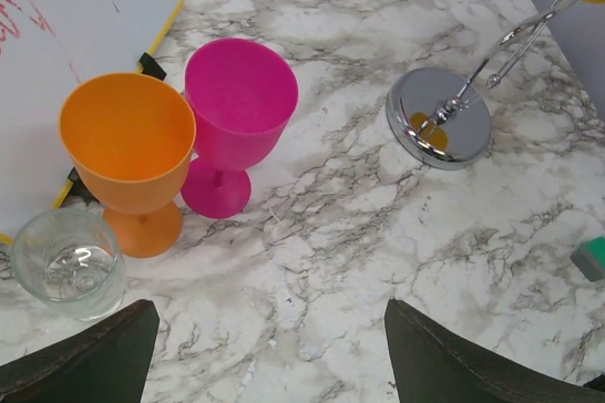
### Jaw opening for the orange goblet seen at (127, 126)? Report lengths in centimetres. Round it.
roughly 8 centimetres

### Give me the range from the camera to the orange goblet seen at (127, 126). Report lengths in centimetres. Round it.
roughly 32 centimetres

